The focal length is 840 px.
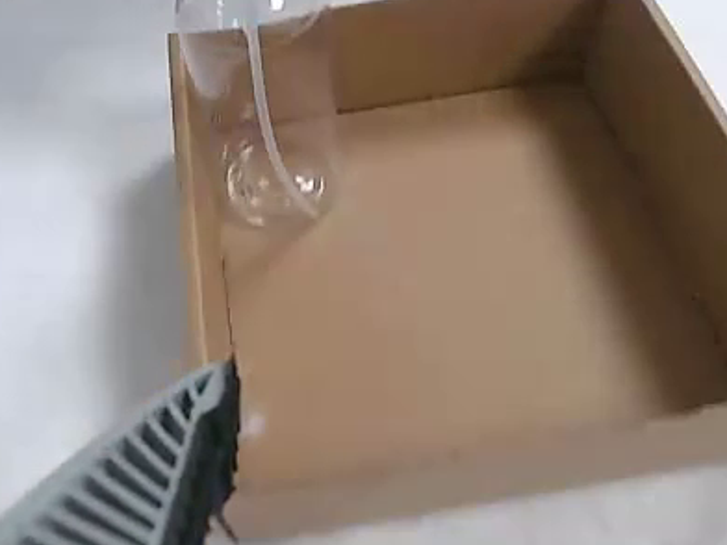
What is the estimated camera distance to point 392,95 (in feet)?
1.095

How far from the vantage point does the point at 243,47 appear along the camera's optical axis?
25.0cm

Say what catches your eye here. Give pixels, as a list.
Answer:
- capped spray bottle (253,82)

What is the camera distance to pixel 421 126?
33.1 cm

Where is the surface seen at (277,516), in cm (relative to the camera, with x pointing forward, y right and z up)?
(23.4, -2.4, -6.6)

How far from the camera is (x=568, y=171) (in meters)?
0.316

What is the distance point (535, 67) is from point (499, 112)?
24 millimetres

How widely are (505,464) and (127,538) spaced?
6.13 inches

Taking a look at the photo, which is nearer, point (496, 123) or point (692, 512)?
point (692, 512)

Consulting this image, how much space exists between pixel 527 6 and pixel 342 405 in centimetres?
16.2

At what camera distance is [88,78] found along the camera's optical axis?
0.350 metres

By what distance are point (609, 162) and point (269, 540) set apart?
0.183m

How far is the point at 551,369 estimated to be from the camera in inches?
10.79

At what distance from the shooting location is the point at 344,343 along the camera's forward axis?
0.929 feet

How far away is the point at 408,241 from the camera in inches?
11.93

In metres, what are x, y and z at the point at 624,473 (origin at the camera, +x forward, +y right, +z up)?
(0.243, 0.072, -0.055)
